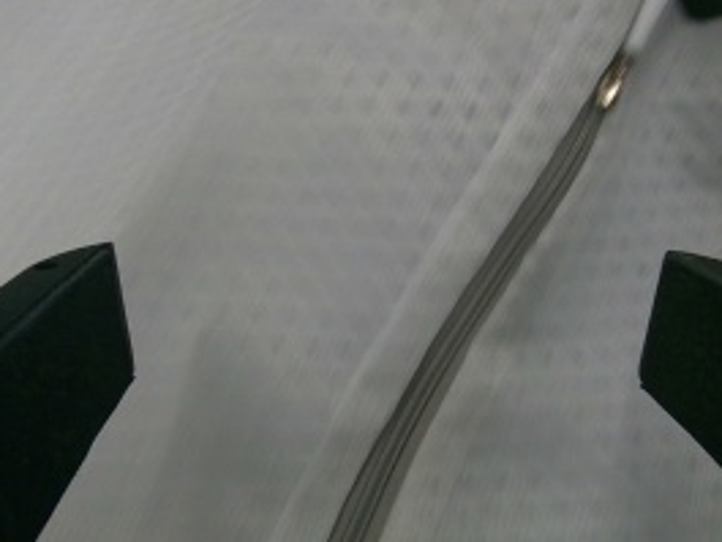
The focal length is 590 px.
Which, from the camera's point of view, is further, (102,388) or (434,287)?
(434,287)

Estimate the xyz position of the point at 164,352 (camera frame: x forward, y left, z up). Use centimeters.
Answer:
(14.4, 4.8, -2.0)

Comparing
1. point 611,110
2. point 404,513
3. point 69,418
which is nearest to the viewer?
point 69,418

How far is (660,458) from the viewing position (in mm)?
139

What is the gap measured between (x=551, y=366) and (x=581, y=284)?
0.083 ft

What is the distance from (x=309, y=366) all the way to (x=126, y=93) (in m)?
0.104

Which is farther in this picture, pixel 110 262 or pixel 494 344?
pixel 494 344

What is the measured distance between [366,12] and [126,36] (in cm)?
8.0

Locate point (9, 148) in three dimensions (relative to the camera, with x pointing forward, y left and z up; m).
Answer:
(0.169, 0.102, 0.036)

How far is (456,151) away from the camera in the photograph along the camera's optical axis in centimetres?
17.5

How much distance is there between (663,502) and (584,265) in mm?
61

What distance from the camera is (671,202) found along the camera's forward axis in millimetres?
172

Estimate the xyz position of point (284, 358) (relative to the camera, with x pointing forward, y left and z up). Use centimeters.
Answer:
(14.7, 1.9, -2.2)

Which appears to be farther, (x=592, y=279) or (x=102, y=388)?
(x=592, y=279)

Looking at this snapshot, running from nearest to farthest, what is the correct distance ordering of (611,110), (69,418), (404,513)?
(69,418) < (404,513) < (611,110)

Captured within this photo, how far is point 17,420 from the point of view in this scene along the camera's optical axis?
0.230ft

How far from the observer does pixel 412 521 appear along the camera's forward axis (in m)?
0.132

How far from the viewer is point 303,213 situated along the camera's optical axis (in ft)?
0.543

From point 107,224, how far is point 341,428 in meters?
0.084

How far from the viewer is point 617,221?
168 mm

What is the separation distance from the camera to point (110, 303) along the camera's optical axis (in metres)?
0.093

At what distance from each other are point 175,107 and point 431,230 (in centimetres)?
8.7

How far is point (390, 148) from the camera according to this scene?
175mm
